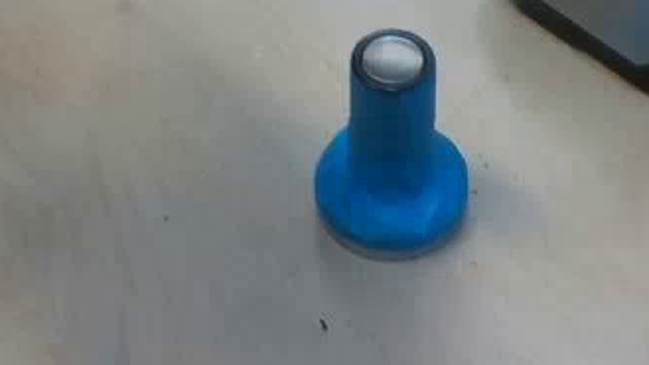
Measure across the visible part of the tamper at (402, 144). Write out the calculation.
Real span: about 4.0 cm
Endpoints: (330, 144), (452, 144)
Span in pixels = 452 - 330 = 122 px
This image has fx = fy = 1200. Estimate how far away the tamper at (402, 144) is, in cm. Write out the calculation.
Distance from the camera = focal length * real span / span in pixels = 1200 * 4.0 / 122 = 39.3 cm
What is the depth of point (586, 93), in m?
0.429
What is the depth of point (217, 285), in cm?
38.4
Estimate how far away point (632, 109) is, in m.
0.425
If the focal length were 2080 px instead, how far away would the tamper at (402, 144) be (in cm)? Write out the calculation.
Distance from the camera = focal length * real span / span in pixels = 2080 * 4.0 / 122 = 68.2 cm
